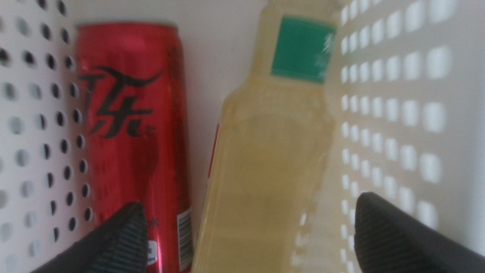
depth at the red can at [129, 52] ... 0.178 m
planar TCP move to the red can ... 0.063 m left and 0.048 m up
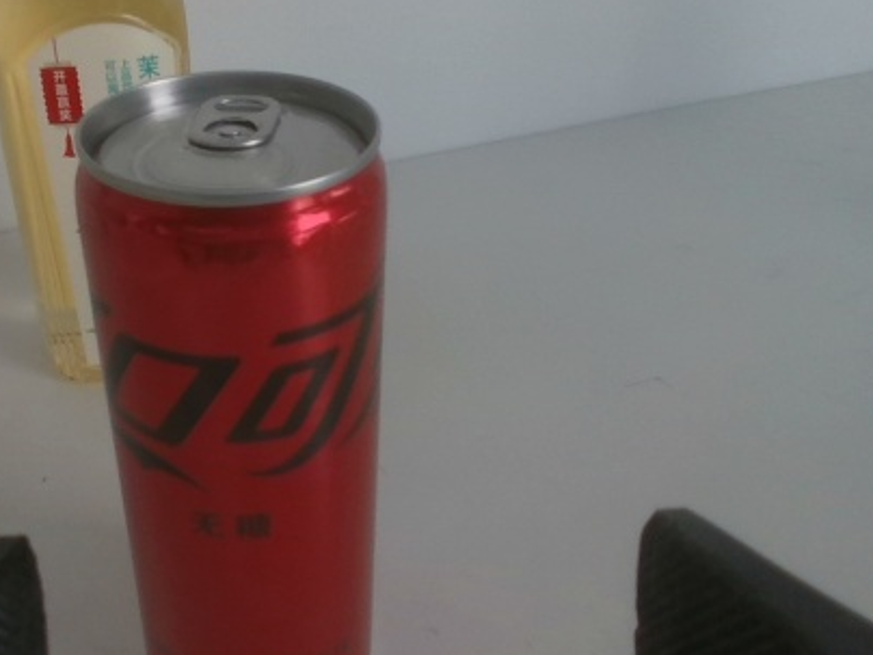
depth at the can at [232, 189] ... 0.157 m
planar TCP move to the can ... 0.017 m left and 0.039 m up
